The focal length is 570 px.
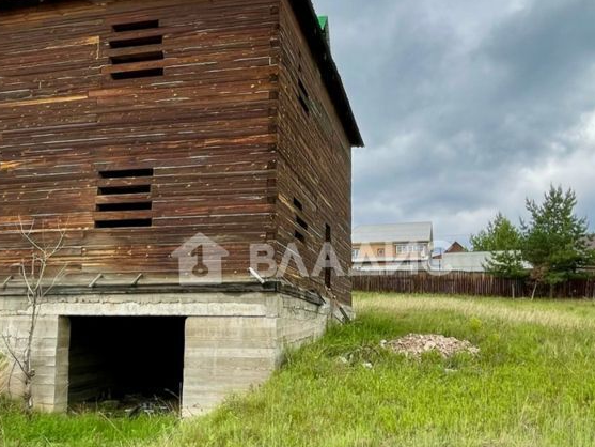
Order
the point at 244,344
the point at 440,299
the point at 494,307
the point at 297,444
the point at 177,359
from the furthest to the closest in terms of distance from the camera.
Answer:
the point at 440,299 > the point at 494,307 > the point at 177,359 > the point at 244,344 > the point at 297,444

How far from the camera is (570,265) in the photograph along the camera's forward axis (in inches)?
1407

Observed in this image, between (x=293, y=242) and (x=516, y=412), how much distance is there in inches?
235

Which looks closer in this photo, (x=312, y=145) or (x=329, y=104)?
(x=312, y=145)

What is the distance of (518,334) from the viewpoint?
49.2ft

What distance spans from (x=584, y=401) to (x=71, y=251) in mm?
10011

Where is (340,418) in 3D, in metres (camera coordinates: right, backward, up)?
(0.60, -7.91, -2.72)

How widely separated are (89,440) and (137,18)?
8.61 meters

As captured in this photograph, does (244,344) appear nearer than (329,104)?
Yes

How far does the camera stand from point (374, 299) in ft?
101

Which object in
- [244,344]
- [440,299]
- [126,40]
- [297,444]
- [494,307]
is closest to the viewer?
[297,444]

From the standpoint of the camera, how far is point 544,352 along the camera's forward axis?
490 inches

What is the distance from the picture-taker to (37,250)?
12251 millimetres

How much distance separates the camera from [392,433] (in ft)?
23.5

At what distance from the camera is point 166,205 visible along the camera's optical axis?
464 inches

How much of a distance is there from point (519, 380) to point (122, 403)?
854cm

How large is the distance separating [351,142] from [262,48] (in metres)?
10.0

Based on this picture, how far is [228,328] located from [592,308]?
2350cm

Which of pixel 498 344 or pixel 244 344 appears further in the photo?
pixel 498 344

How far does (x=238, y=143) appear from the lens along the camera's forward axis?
1166 centimetres

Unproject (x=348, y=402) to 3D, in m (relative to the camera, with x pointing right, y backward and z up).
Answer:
(0.79, -8.67, -2.73)

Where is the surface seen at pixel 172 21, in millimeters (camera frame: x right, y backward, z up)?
(-2655, -12396, 4286)

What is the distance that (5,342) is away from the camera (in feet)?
39.4
